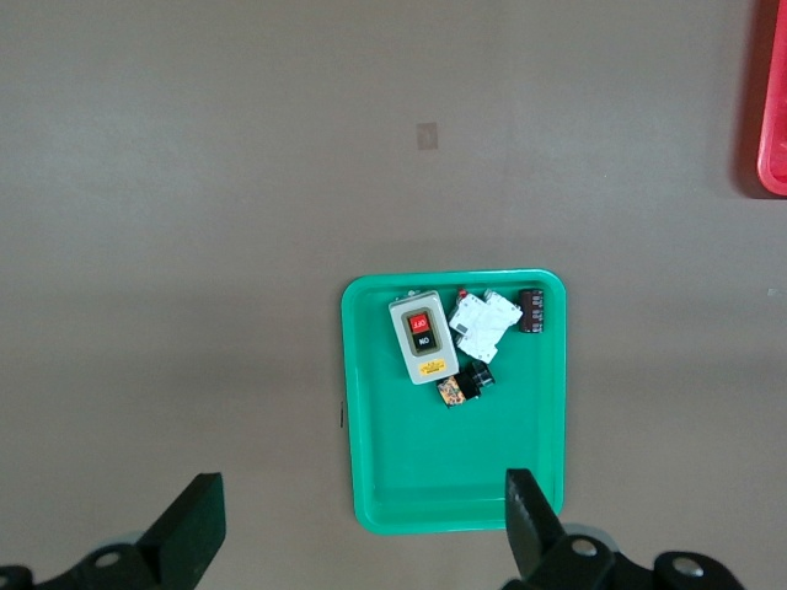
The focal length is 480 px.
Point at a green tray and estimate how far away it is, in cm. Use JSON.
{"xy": [431, 461], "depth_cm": 61.6}
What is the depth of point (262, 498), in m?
0.62
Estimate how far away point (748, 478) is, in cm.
62.7
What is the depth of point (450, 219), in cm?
56.4
